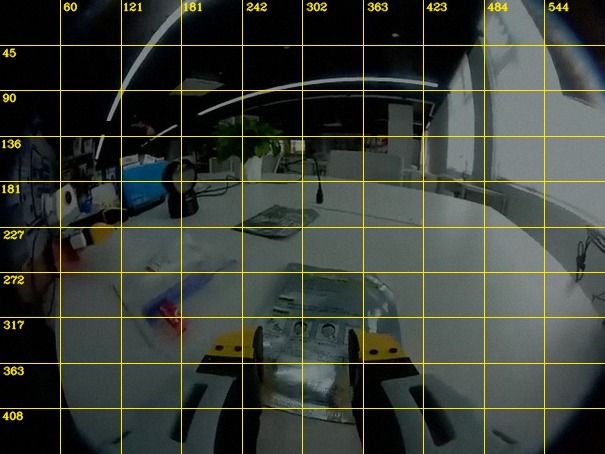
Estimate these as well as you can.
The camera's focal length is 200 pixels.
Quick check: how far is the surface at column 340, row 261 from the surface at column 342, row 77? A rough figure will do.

Looks like 162 inches.

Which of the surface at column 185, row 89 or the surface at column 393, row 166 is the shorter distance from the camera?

The surface at column 393, row 166.

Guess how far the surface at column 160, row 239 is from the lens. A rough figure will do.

That's 11 inches.

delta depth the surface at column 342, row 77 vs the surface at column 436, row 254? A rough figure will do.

That's about 106 inches.

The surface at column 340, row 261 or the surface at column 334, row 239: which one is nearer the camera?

The surface at column 340, row 261, by the look of it.

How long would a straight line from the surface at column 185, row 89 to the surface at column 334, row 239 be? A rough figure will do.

My estimate is 180 inches.

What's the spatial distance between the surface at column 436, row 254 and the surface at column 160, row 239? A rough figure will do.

It comes to 19 inches.

